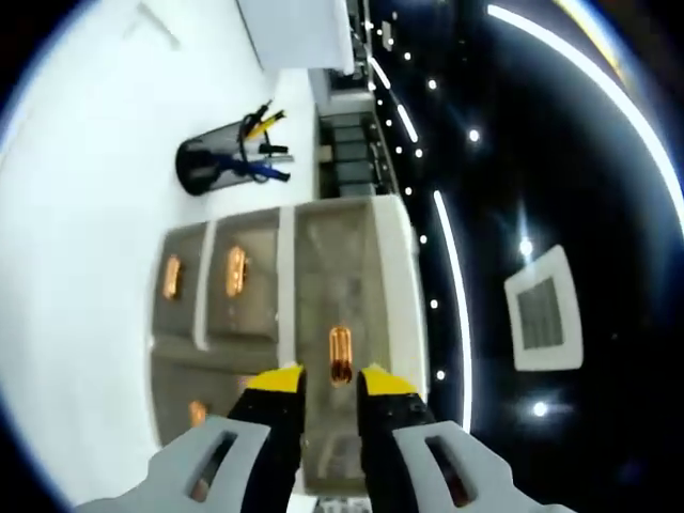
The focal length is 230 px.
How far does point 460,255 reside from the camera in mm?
3213

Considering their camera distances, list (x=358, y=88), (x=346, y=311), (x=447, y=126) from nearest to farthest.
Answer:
1. (x=346, y=311)
2. (x=447, y=126)
3. (x=358, y=88)

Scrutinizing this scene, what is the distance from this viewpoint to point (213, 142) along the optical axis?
200mm

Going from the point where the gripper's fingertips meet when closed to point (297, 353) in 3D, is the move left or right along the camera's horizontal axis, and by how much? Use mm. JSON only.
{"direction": "left", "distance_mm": 34}

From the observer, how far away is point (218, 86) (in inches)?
9.89

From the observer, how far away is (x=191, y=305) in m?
0.150

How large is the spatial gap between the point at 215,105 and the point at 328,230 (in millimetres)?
311

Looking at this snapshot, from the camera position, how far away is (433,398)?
4227 mm

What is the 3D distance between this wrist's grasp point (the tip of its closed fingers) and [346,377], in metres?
0.020

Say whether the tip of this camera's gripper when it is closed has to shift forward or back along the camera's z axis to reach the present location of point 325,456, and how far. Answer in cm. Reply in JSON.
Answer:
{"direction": "back", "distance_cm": 2.3}

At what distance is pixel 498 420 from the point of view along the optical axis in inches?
74.15

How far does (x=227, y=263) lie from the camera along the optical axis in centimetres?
15.8

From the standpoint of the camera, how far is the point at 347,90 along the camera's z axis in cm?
500.2

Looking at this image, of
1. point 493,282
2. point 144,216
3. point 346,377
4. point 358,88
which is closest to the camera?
point 346,377

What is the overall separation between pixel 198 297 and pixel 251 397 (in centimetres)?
11.0

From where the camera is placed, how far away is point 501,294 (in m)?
2.292

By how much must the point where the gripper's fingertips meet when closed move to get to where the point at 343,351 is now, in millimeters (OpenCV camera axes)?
(-7, -9, -14)

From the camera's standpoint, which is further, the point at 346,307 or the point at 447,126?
the point at 447,126

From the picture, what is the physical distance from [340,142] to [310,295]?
622.4 cm

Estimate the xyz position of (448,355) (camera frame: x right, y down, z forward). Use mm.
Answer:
(2225, 1794, 3805)

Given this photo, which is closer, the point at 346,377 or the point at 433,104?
the point at 346,377

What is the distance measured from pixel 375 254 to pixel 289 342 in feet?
0.258

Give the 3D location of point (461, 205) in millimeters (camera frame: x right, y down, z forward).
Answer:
(2020, -937, 3150)

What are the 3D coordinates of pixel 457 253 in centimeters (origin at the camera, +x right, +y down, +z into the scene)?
(193.7, -16.3, 320.6)

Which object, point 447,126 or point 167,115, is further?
point 447,126

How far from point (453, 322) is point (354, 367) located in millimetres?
4314

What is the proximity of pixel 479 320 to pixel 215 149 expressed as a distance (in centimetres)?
356.4
